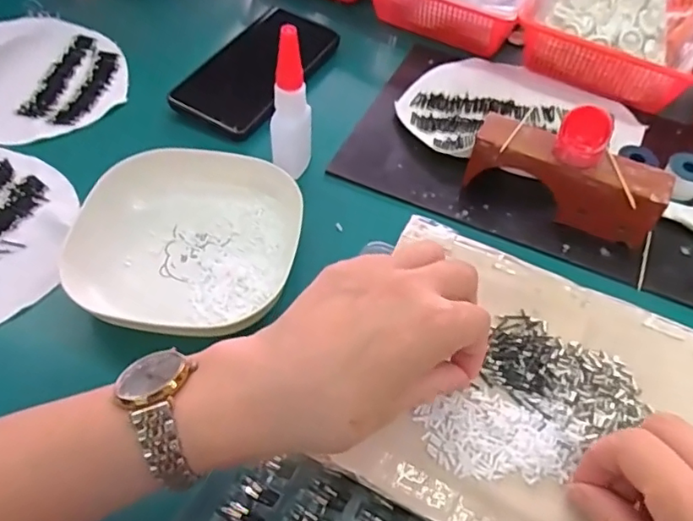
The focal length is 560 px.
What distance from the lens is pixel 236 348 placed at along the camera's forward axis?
0.782 feet

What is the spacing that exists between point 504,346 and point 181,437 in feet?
0.611

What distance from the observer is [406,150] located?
450mm

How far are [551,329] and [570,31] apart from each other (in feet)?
0.924

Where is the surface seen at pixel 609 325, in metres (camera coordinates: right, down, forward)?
(0.160, 0.039, 0.340)

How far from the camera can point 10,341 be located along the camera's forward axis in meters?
0.368

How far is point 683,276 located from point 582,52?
8.38 inches

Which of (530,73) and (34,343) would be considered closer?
(34,343)

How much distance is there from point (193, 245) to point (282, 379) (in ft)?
0.615

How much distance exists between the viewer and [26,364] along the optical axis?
39.4 cm

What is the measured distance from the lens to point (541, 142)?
39.5 centimetres

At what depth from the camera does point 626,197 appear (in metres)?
0.367

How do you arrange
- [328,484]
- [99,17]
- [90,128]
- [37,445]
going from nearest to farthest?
1. [37,445]
2. [328,484]
3. [90,128]
4. [99,17]

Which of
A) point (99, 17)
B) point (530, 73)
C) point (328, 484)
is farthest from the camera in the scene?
point (99, 17)

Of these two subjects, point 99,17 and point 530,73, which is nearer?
point 530,73

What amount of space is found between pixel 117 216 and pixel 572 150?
307 millimetres

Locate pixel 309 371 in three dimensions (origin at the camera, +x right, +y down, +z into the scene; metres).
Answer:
(-0.015, 0.045, 0.226)

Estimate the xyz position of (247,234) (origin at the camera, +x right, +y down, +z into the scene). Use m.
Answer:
(-0.070, -0.018, 0.392)

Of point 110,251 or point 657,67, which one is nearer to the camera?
point 110,251

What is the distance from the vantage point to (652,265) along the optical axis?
1.291 feet

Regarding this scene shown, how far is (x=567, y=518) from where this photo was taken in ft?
0.891

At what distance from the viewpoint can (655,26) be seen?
46.8cm

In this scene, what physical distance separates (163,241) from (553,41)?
366mm
